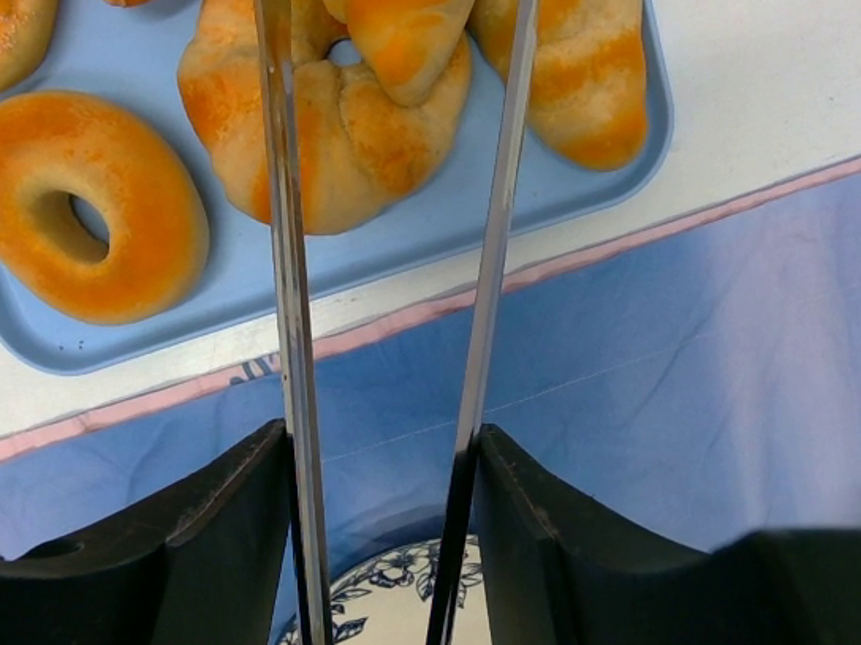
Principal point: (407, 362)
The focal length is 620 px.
Query: Relative to the point where the closed fingertips meet, find the position of the golden bread roll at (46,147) along the camera axes x right, y down, z forward. Give the answer in centimetres.
Result: (-12.9, -9.7, 7.9)
